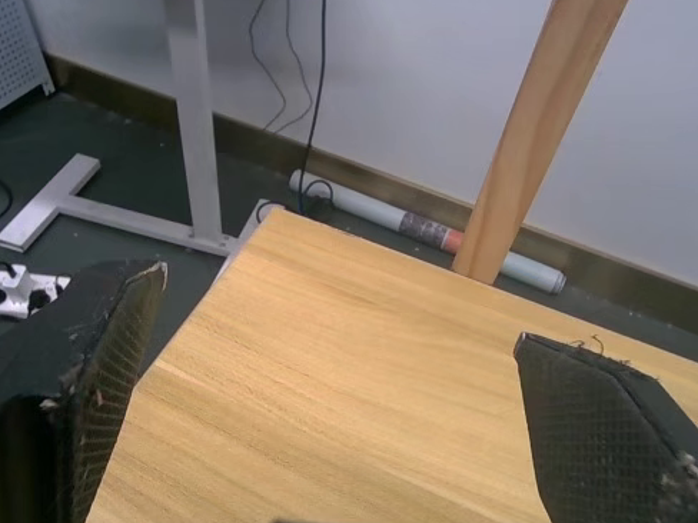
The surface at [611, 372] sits 8.3 cm from the camera.
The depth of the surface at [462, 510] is 21.3 cm.
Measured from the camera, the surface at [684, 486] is 6.5 cm away.
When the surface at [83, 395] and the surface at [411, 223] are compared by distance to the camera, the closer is the surface at [83, 395].
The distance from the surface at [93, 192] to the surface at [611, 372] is 131.1 cm.
